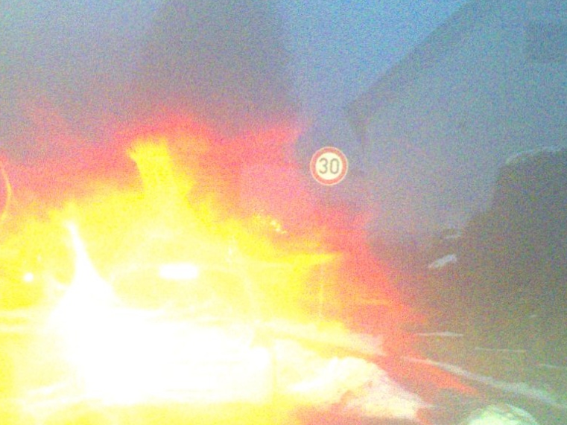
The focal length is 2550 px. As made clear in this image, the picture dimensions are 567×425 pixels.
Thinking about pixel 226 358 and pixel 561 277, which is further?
pixel 561 277

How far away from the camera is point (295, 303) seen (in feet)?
66.0

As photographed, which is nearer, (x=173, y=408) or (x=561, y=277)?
(x=173, y=408)

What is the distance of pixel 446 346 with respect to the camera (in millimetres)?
32125

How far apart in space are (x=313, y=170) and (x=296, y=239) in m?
1.10

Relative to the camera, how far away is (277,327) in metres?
20.2

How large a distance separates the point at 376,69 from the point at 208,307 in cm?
2007

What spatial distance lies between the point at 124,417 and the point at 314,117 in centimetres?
1997

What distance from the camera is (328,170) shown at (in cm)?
3962

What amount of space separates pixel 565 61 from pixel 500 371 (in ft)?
92.3

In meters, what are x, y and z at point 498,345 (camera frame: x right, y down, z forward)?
(2.46, 1.51, 29.05)

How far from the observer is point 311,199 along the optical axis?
39713 mm

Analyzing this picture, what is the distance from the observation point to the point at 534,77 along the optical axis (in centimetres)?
5621

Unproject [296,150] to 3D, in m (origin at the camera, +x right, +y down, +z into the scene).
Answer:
(0.21, -0.96, 39.77)

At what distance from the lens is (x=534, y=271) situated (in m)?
27.1

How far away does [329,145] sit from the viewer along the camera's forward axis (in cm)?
3966

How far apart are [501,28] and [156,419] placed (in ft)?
122

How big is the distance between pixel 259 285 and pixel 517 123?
36.6 metres

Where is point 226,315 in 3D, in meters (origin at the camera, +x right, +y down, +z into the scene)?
(-0.45, 0.80, 19.98)

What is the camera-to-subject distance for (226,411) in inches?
786
